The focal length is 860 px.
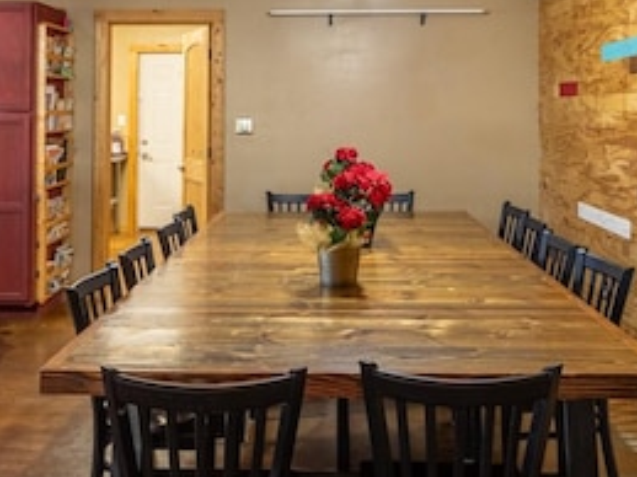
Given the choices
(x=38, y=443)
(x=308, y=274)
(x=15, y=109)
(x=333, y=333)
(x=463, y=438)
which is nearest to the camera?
(x=463, y=438)

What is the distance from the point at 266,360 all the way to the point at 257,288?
2.83ft

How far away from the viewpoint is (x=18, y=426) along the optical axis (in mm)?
3785

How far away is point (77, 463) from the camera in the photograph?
132 inches

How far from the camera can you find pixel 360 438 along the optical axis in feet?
11.4

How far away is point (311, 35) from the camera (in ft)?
20.6

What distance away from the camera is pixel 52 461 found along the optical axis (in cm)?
339

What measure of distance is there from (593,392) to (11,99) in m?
5.01

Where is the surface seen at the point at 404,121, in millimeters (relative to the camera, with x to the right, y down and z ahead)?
(633, -845, 6294)

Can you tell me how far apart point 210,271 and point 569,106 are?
3.29 m

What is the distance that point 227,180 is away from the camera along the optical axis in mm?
6375

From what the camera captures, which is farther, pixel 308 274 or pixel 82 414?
pixel 82 414

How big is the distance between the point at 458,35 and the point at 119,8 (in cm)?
245

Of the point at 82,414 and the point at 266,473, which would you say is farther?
the point at 82,414

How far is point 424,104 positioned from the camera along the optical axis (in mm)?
6279

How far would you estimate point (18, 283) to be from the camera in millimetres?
5890

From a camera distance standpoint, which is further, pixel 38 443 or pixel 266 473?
pixel 38 443

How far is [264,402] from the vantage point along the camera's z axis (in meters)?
1.60

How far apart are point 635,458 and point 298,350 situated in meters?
2.10

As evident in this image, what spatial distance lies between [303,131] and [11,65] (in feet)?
6.65

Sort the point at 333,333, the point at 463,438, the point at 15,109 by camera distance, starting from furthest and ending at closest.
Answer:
the point at 15,109, the point at 333,333, the point at 463,438

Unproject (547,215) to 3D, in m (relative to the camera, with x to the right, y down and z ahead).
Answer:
(1.63, -0.16, 6.07)

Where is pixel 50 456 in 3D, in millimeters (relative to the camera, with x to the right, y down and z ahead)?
(-1072, 876, 3445)
